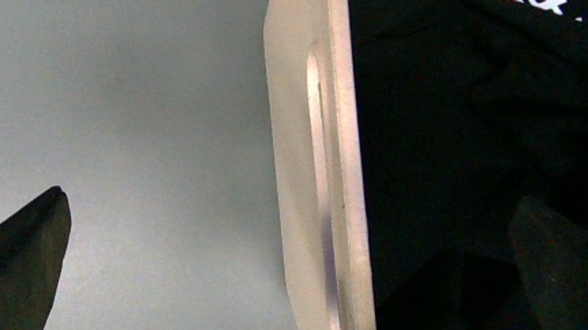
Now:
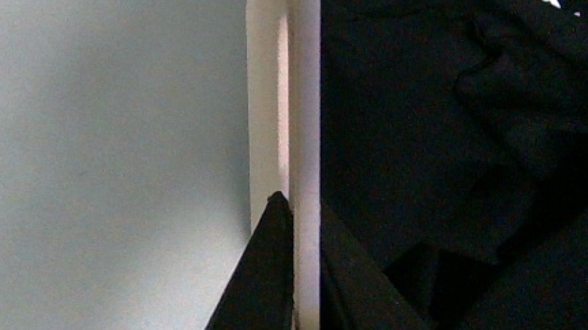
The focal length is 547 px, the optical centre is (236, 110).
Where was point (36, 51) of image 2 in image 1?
[3, 56]
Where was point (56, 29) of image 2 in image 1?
[24, 31]
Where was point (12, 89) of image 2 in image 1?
out of view
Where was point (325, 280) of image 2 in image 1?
on the gripper
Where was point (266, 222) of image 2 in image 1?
on the gripper
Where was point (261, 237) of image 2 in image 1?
on the gripper
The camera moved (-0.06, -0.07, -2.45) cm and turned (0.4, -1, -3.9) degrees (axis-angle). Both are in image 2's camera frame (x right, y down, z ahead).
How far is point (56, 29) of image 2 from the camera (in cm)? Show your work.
In image 1: (24, 31)
Lens distortion: small
Without the rotation = (24, 31) rotated by (-0.4, 1, 3.9) degrees = (41, 22)
Shift in x = 41 - 56 = -15 px
Pixels from centre = 41 - 236 = -195 px
Depth = (focal length * move right - pixels from centre * move ahead) / shift = (547 * (-0.06) - (-195) * (-2.45)) / (-15) = (-32.82 - 477.75) / (-15) = -510.57 / (-15) = 34.0 cm
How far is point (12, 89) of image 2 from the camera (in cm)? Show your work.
In image 1: out of view, so can't triangulate
Depth by eye ~ 33.0 cm
